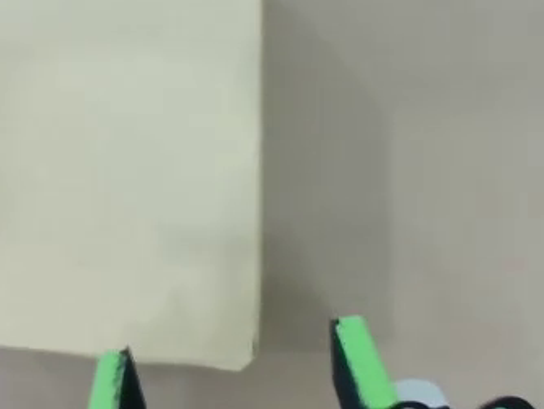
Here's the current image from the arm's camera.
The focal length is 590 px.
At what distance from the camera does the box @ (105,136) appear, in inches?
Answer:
15.1 in
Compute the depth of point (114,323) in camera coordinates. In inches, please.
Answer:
14.4 in
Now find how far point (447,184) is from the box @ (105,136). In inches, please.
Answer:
11.7 in
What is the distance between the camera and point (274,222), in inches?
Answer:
19.7 in
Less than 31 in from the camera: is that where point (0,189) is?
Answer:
yep
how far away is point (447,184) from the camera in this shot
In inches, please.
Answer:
20.0 in
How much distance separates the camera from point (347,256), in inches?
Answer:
19.6 in
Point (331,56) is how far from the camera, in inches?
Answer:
20.5 in
